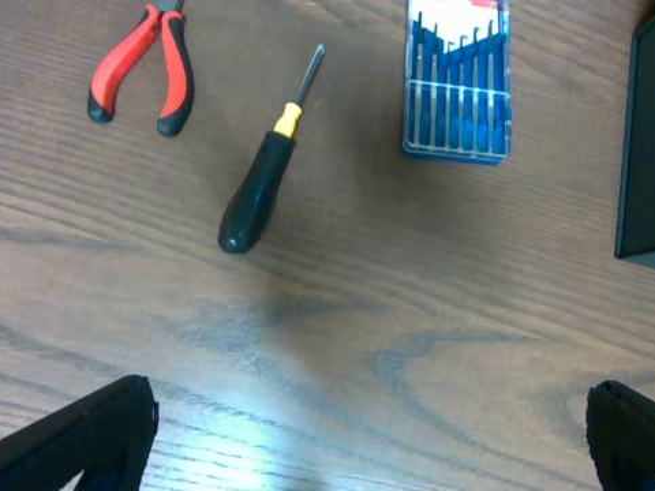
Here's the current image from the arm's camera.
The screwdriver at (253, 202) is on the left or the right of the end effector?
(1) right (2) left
(2) left
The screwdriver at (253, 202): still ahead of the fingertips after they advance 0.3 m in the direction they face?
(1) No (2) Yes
(1) No
